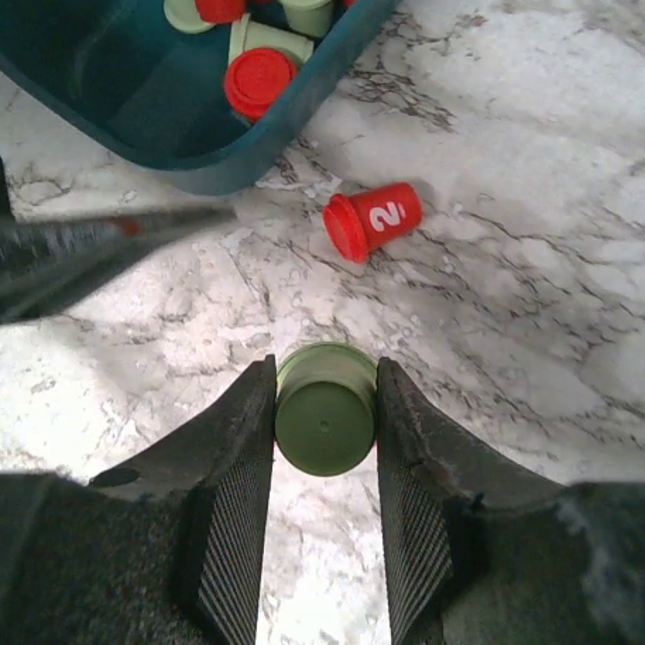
(1) In the real world, how wide is the cup at (364,220) (cm)?
Solution: 2.8
(2) From this vantage point, how far off is the cup at (364,220) (cm)?
Solution: 26.5
(3) Can you estimate how long the cup at (364,220) is (cm)?
Solution: 4.8
